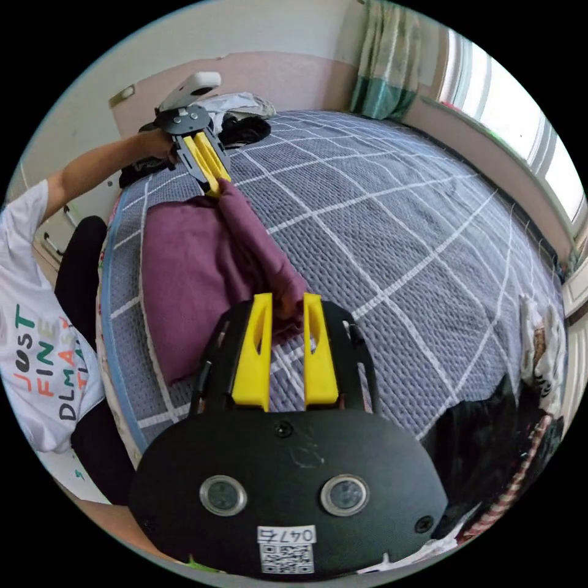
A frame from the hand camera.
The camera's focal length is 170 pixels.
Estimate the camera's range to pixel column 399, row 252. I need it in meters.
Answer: Somewhere near 0.276 meters.
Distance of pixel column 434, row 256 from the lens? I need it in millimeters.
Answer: I'd say 273 millimeters.
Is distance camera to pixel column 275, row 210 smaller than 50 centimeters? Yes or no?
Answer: yes
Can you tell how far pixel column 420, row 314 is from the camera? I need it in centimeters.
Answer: Its depth is about 22.2 centimeters.
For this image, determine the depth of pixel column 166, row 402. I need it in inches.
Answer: Somewhere near 6.6 inches.
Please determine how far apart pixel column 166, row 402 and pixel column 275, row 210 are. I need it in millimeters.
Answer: The distance is about 369 millimeters.
